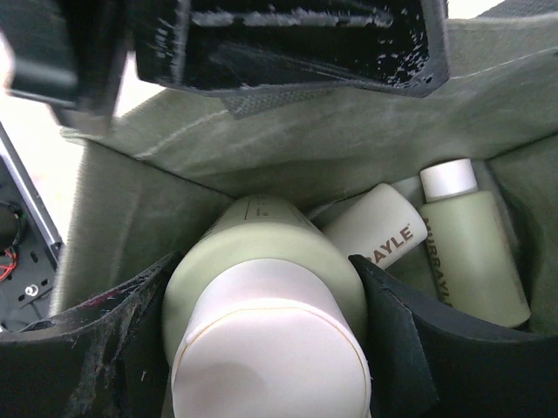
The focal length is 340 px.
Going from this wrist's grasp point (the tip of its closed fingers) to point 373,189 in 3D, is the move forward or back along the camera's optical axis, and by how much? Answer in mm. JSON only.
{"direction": "forward", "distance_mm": 186}

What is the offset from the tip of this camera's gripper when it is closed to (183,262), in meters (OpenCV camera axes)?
(-0.026, -0.004, -0.041)

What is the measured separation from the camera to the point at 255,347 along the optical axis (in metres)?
0.072

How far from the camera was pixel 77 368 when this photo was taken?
65 mm

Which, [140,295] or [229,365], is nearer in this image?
[229,365]

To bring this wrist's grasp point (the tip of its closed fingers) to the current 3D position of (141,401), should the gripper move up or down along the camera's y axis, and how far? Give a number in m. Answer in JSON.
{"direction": "down", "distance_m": 0.034}

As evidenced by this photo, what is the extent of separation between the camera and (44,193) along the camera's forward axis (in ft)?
1.424

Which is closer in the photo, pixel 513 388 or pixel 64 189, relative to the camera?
pixel 513 388

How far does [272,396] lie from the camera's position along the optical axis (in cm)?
7.3

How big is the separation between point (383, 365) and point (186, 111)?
107 millimetres

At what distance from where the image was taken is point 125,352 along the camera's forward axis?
8.6 cm

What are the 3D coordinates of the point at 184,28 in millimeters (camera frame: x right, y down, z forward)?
(-18, -35, 65)

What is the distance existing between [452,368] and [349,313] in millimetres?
45

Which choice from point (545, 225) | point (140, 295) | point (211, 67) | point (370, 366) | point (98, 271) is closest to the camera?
point (211, 67)

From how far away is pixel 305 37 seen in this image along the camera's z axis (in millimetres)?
76

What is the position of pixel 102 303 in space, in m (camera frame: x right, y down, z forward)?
(-0.047, 0.024, 0.090)

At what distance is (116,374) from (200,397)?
2.4 centimetres

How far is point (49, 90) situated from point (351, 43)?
0.065 m

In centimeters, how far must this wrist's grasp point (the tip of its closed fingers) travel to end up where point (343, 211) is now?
20.7

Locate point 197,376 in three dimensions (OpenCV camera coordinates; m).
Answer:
(-0.017, 0.035, 0.072)

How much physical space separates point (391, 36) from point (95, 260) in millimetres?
137

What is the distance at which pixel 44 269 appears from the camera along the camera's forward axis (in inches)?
16.38

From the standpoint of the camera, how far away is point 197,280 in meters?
0.105

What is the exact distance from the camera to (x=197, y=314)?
8.3 centimetres

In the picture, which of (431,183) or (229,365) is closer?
(229,365)

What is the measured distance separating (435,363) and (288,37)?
77 mm

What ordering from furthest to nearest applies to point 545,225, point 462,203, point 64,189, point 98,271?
point 64,189
point 462,203
point 545,225
point 98,271
